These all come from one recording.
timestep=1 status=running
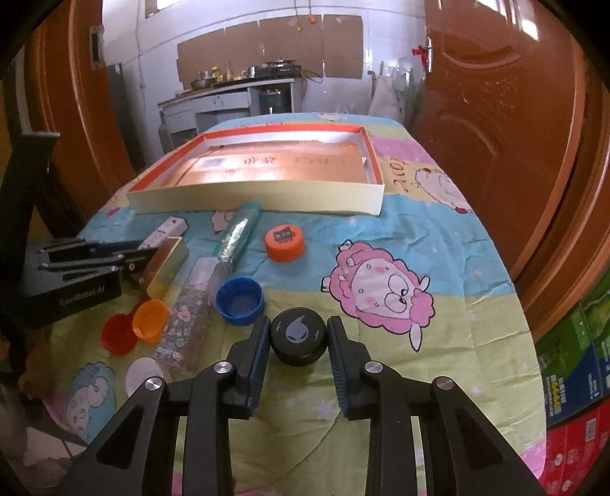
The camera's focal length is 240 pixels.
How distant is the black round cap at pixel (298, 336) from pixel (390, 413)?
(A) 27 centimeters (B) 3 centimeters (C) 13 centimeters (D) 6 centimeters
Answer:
(D)
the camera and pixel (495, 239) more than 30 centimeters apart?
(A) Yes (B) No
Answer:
(A)
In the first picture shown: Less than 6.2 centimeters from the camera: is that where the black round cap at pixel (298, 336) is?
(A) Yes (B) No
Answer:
(B)
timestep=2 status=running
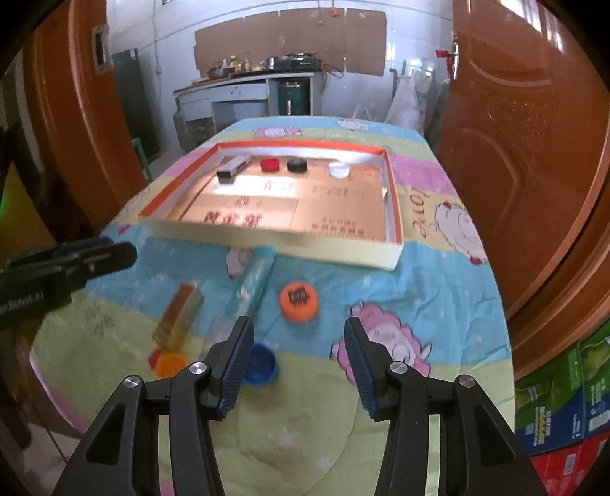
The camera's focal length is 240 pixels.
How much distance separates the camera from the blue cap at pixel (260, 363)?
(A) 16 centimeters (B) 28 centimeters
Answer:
(A)
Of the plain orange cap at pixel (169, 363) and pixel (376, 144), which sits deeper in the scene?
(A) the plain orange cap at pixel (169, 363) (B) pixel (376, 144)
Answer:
(B)
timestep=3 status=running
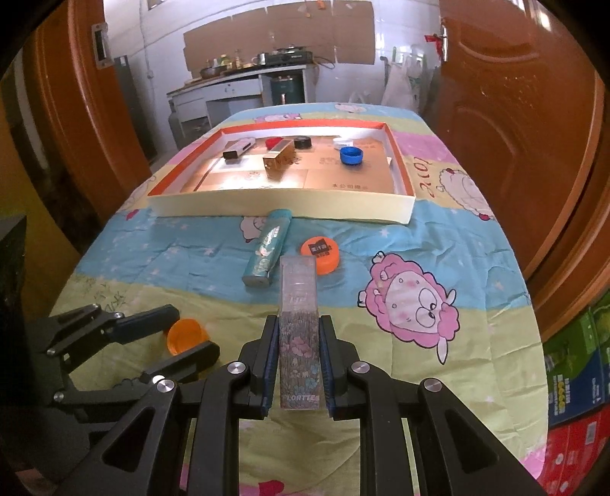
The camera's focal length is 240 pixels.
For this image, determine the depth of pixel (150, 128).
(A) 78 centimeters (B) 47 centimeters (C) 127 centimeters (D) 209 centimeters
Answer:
(D)
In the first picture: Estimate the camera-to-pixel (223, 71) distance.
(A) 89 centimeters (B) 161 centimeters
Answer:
(B)
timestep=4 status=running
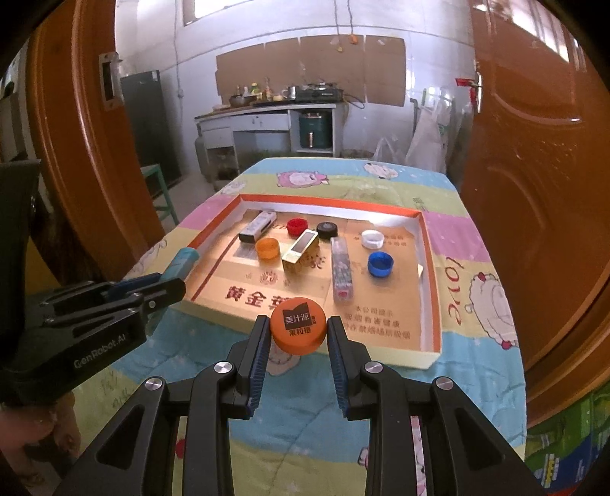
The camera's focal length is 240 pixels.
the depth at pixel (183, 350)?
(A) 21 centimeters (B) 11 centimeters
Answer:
(A)
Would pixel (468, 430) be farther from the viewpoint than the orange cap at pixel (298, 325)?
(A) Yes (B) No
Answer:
(B)
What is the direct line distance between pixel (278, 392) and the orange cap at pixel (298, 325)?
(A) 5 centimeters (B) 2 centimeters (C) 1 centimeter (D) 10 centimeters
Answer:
(D)
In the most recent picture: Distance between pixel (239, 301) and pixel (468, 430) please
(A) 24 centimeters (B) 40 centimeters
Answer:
(A)
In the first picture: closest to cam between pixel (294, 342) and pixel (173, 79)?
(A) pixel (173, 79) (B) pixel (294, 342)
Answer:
(B)
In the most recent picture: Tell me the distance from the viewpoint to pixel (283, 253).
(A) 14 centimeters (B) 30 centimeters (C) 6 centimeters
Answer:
(B)
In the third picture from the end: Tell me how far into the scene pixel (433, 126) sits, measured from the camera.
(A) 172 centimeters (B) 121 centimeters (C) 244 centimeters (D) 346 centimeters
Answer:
(B)
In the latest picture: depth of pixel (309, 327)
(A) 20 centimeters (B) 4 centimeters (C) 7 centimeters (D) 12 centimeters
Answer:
(D)
